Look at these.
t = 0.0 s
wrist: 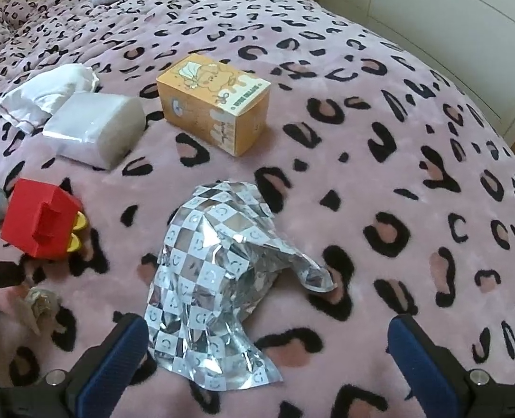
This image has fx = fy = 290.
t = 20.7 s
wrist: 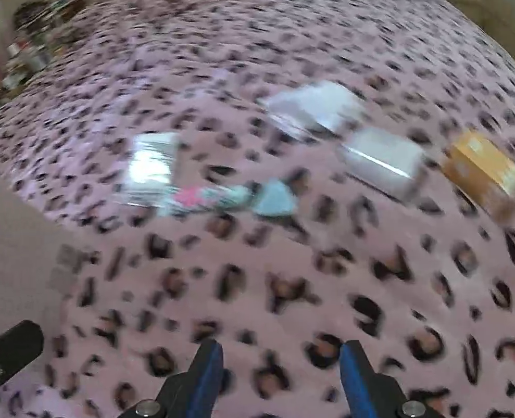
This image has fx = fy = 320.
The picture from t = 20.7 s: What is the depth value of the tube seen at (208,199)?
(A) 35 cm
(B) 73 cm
A
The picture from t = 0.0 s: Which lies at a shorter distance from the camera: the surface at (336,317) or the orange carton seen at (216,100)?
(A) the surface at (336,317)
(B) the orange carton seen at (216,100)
A
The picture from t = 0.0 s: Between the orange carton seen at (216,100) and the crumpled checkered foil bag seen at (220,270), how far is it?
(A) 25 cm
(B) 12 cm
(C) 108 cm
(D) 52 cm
B
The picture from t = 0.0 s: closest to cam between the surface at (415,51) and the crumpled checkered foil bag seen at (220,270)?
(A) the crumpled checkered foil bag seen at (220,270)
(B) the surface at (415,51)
A
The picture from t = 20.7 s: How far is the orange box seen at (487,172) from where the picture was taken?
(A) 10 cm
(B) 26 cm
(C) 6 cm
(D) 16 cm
B
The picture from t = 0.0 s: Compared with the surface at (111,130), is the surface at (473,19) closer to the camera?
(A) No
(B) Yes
A
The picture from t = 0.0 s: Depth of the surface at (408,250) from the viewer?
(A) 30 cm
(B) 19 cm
B
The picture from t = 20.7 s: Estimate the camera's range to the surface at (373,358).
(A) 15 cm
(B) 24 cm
B
